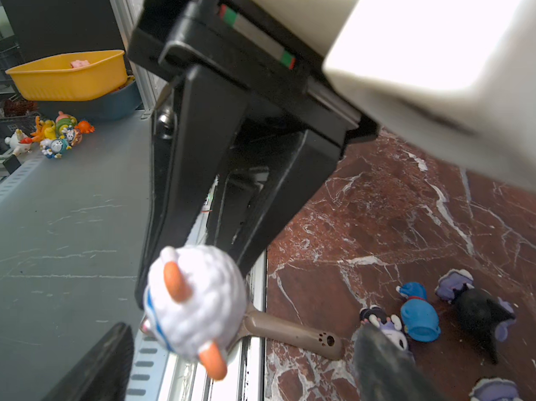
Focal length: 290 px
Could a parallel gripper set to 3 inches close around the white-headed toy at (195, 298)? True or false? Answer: True
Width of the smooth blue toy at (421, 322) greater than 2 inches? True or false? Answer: False
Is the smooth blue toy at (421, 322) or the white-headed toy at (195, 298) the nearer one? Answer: I'd say the white-headed toy.
